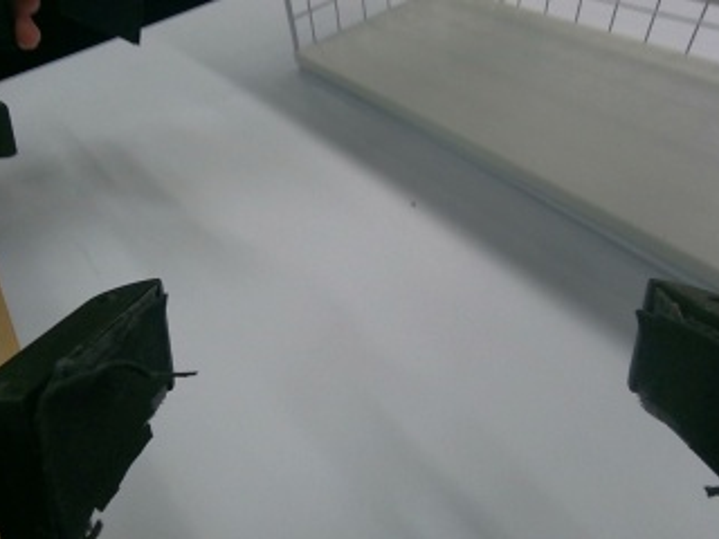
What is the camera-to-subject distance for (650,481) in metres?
0.160

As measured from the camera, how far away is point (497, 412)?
0.595 feet

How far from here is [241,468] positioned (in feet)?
0.586

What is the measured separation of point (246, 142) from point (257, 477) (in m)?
0.212

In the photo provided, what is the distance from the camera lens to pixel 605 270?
0.216 m

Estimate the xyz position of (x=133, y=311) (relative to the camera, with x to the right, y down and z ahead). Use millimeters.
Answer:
(-35, 6, 75)

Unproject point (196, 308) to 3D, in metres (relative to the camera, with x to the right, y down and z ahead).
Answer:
(-0.077, 0.019, 0.230)

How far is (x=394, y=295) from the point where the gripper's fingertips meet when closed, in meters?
0.109

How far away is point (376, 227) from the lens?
0.250 meters

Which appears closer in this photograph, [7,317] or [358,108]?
[7,317]

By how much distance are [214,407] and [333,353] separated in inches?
2.06

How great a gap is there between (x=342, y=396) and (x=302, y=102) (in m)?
0.223

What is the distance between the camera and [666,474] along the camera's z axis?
161 mm

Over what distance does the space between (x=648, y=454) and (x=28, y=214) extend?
335mm

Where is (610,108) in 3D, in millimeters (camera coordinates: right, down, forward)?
(138, -88, 268)

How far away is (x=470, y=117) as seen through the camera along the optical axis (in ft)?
0.907

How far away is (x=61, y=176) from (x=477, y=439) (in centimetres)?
29.6

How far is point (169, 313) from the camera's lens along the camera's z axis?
0.757 feet

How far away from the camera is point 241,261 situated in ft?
0.808

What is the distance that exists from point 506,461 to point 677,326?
111 mm

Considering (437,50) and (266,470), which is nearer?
(266,470)

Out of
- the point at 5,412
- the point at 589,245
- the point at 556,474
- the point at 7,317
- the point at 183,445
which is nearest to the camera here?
the point at 5,412

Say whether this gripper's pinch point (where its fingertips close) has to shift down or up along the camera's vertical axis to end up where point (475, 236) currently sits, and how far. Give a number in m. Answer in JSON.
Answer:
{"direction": "up", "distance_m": 0.022}

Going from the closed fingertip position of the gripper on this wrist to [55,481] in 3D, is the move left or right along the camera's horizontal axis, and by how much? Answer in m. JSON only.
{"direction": "left", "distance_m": 0.044}

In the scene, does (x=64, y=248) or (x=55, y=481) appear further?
(x=64, y=248)

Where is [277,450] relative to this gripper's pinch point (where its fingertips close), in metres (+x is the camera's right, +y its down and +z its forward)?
(-0.039, 0.061, 0.069)

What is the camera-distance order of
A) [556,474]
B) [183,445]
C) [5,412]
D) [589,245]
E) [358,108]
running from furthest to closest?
1. [358,108]
2. [589,245]
3. [183,445]
4. [556,474]
5. [5,412]
